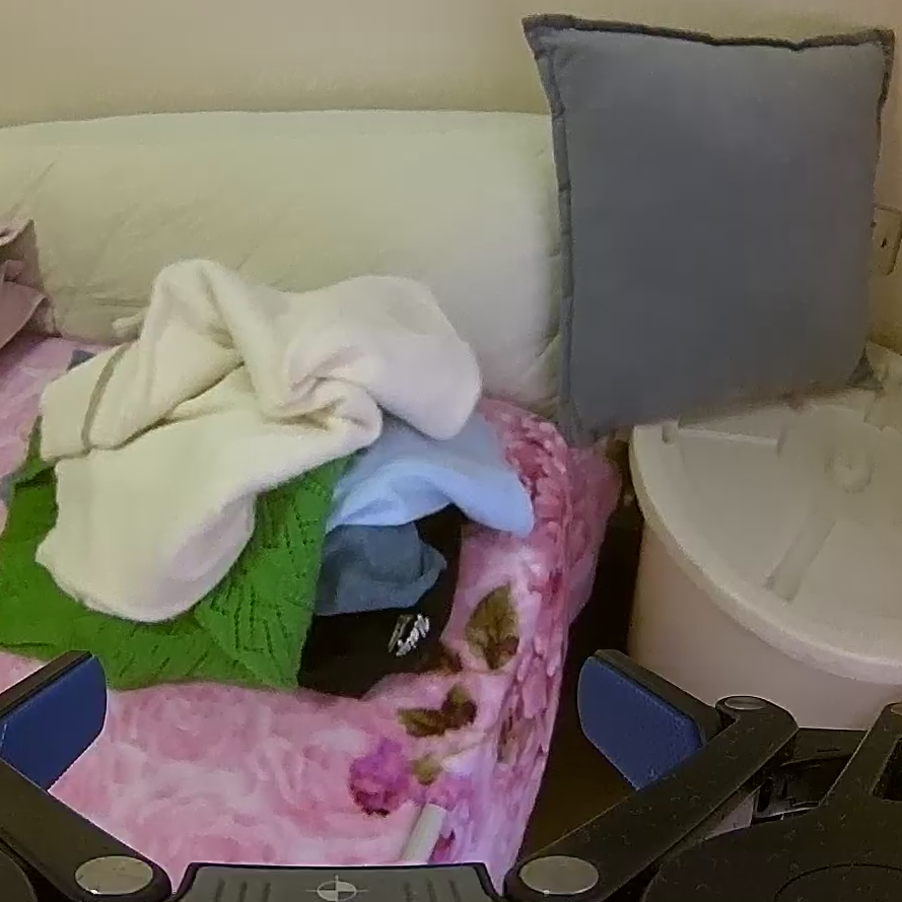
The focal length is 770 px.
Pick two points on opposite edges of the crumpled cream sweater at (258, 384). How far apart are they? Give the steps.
Real size ≈ 38.3 cm
Edges: (57, 517), (414, 282)
Size in the image = √((414 − 57)² + (517 − 282)²) = 427 px
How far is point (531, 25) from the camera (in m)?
0.57
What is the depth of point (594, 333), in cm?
71.4
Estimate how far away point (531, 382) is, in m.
0.80
